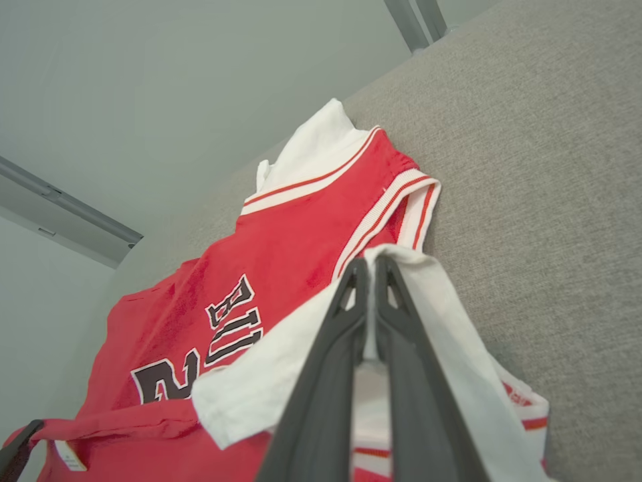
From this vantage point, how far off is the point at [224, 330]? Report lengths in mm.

Looks like 252 millimetres.

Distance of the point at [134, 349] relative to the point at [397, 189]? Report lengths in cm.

Close to 30.4 centimetres.

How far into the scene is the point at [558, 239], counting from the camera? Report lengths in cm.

It's 13.9 centimetres away.

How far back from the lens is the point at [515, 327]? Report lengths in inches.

It's about 5.3 inches away.

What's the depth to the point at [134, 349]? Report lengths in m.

I'd estimate 0.343 metres.

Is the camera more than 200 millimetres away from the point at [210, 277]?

yes

